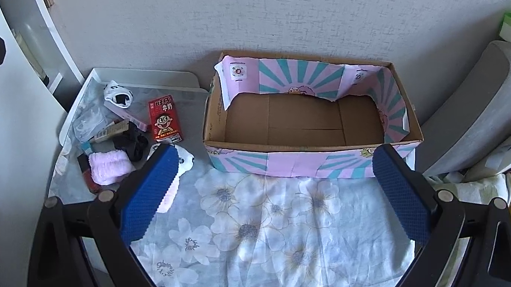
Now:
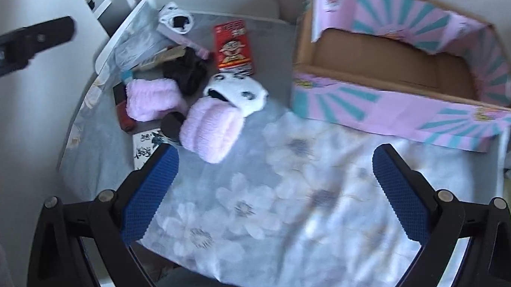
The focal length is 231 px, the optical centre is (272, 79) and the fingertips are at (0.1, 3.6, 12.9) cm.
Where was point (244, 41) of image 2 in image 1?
[172, 115]
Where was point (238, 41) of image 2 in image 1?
[168, 116]
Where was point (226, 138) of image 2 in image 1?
[169, 194]
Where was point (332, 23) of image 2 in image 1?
[242, 89]
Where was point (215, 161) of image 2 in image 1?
[164, 211]
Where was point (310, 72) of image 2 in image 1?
[213, 146]
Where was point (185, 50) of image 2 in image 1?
[128, 125]
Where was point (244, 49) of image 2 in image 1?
[172, 122]
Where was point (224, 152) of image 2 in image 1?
[169, 204]
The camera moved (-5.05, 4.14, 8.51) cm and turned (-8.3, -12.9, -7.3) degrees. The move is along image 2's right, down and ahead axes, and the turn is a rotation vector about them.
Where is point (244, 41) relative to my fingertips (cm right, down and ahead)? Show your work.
In image 1: (172, 115)
Lens distortion: too large to triangulate
Estimated depth ≈ 30.9 cm
Right of the camera = (x − centre x) × depth / focal length = (244 − 272) × 30.9 / 231 = -3.7 cm
Down from the camera = (y − centre y) × depth / focal length = (41 − 79) × 30.9 / 231 = -5.1 cm
From the fingertips = (right, down, depth) − fingertips = (-3.7, -5.1, 30.9) − (0.1, 3.6, 12.9) = (-3.8, -8.7, 18.0) cm
Between the fingers? no
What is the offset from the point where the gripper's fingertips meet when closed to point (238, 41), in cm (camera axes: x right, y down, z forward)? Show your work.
In image 1: (168, 116)
Lens distortion: too large to triangulate
Estimated depth ≈ 30.8 cm
Right of the camera = (x − centre x) × depth / focal length = (238 − 272) × 30.8 / 231 = -4.5 cm
Down from the camera = (y − centre y) × depth / focal length = (41 − 79) × 30.8 / 231 = -5.1 cm
From the fingertips = (right, down, depth) − fingertips = (-4.5, -5.1, 30.8) − (0.1, 3.6, 12.9) = (-4.6, -8.7, 17.9) cm
Between the fingers? no
